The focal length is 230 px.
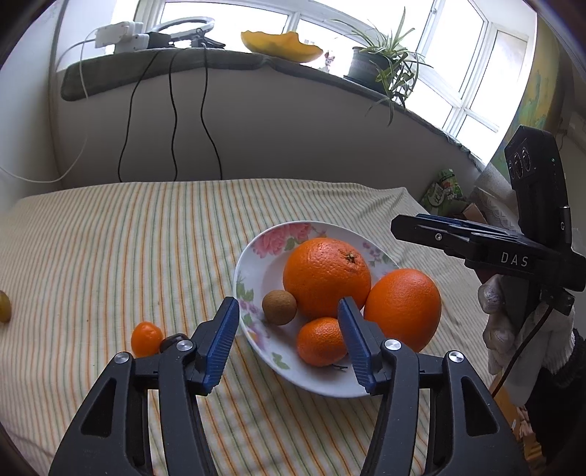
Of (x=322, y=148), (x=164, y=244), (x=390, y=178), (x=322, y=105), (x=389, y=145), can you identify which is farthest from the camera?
(x=390, y=178)

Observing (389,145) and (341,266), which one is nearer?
(341,266)

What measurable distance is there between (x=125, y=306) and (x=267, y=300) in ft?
0.414

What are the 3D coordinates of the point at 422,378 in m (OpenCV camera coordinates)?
(0.048, 0.049, 0.060)

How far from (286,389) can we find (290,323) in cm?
5.5

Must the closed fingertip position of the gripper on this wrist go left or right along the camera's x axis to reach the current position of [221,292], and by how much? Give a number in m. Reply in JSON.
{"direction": "left", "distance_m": 0.061}

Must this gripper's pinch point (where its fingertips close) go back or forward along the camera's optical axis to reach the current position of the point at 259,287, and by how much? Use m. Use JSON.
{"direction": "forward", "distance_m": 0.054}

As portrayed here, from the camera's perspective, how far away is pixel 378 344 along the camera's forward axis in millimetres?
77

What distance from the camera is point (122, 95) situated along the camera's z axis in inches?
10.17

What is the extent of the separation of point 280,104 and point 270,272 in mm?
370

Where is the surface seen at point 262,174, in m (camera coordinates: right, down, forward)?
(-0.063, -0.166, 0.522)

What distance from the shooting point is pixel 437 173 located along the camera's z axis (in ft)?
2.330

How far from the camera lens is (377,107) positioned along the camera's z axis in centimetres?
46.4

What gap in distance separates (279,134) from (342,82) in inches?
7.61

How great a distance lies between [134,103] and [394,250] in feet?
1.690

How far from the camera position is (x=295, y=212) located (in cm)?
30.5

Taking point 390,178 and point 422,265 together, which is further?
point 390,178

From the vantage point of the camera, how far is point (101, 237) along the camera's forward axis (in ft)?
0.607

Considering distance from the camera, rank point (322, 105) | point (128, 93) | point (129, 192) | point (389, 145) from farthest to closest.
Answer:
1. point (389, 145)
2. point (322, 105)
3. point (128, 93)
4. point (129, 192)

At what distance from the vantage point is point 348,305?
104 mm

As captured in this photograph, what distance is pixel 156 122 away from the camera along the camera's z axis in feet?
1.070

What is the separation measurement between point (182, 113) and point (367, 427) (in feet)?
1.689

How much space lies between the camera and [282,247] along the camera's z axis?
8.80 inches

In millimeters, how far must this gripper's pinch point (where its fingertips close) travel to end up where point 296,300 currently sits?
39

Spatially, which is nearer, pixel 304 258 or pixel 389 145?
pixel 304 258

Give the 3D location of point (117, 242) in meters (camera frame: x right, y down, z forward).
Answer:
(-0.181, -0.001, 0.189)

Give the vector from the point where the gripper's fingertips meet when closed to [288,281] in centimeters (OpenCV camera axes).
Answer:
(-0.1, -0.6, 4.5)
